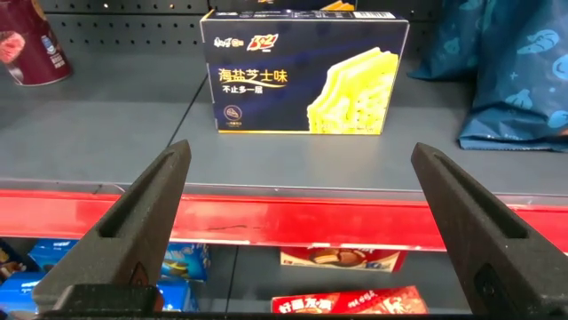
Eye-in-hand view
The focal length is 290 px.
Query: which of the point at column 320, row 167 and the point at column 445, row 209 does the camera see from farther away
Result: point at column 320, row 167
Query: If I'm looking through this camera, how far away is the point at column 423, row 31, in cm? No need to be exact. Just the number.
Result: 44
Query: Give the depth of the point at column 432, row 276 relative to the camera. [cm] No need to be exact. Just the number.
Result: 61
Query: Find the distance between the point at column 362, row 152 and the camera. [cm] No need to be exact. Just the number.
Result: 27
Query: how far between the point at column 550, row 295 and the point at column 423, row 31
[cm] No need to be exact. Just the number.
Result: 47
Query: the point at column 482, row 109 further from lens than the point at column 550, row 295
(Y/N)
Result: Y
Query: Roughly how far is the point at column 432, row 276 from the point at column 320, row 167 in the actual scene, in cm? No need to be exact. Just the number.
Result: 52
